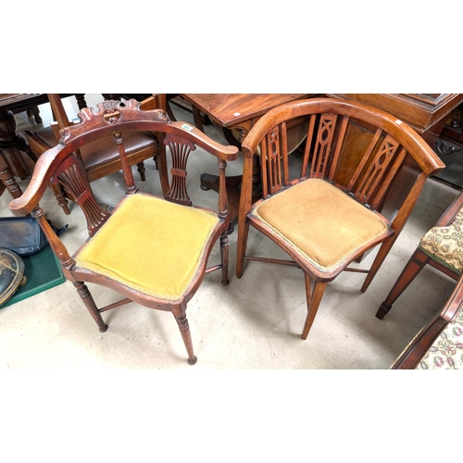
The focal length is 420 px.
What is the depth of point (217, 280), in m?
1.914
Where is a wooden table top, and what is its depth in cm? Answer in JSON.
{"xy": [239, 105], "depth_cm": 164.4}
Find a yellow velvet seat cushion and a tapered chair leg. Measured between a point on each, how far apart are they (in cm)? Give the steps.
Yellow velvet seat cushion: at (151, 245), depth ≈ 143.3 cm
Tapered chair leg: at (404, 281), depth ≈ 161.2 cm
Gap across the image ≈ 95.7 cm
Depth gap = 161.2 − 143.3 = 17.9 cm
Total distance = √(gap across the image² + depth gap²) = √(95.7² + 17.9²) = 97.4 cm
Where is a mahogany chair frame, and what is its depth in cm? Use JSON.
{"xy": [96, 216], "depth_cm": 151.0}
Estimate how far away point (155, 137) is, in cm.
196.8
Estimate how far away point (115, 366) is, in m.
1.634
